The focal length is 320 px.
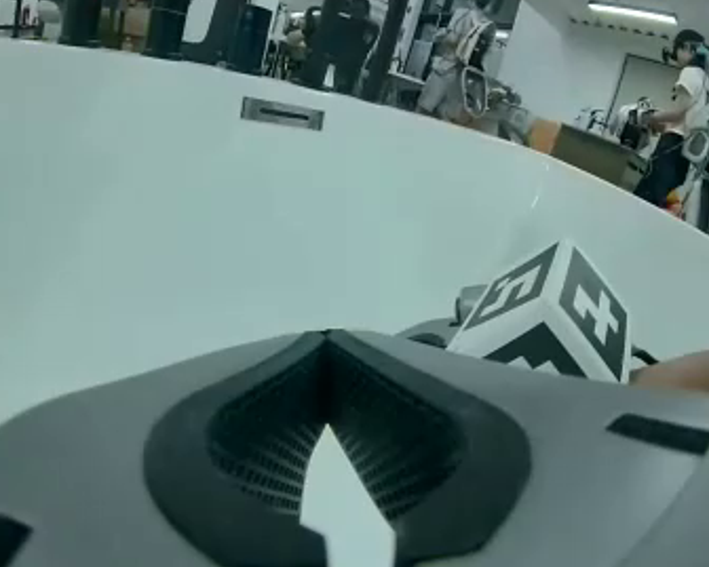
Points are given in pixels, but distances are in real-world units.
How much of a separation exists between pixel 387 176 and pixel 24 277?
0.512 meters

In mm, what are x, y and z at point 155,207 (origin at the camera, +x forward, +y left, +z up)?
(313, 227, 75)

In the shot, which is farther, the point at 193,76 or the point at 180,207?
the point at 180,207

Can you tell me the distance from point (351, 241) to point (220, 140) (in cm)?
25.9

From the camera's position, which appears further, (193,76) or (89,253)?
(89,253)

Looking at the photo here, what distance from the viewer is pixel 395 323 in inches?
27.02

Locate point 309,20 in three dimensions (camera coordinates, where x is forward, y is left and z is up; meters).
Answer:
(1.594, 0.267, 1.714)

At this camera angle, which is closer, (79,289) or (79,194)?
(79,194)

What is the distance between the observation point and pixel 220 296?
429mm

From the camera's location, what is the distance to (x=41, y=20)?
1320 mm

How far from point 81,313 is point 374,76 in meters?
0.520

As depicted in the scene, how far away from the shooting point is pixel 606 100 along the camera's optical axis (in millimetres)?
4022

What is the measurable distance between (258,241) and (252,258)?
27mm

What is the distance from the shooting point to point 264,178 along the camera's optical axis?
367 millimetres

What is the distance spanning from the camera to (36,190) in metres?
0.229

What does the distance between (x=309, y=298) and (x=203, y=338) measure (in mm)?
173

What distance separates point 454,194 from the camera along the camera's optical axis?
0.588m

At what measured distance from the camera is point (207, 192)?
1.111ft

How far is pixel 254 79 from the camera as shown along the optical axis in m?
0.293

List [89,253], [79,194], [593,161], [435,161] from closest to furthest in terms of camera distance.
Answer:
[79,194], [89,253], [435,161], [593,161]

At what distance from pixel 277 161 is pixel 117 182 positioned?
191 mm

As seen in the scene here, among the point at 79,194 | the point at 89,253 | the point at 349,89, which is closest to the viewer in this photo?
the point at 79,194

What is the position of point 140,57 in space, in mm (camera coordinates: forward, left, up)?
(218, 216, 214)
